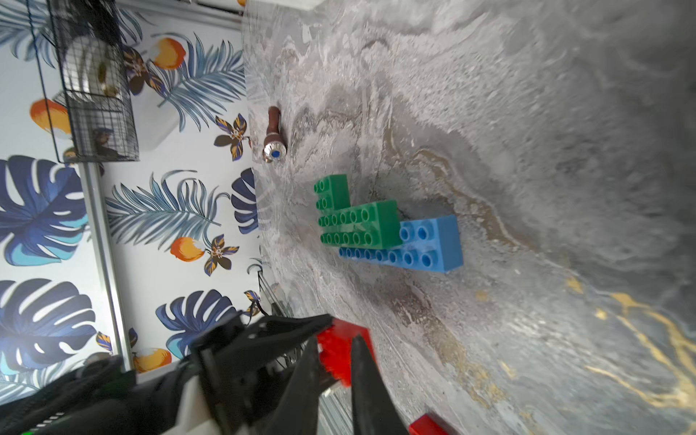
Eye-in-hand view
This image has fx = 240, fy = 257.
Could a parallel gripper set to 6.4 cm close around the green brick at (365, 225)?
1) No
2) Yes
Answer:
2)
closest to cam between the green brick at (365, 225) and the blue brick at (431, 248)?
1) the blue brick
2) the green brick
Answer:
1)
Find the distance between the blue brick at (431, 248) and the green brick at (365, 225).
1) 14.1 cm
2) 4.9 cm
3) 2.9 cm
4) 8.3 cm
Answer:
2)
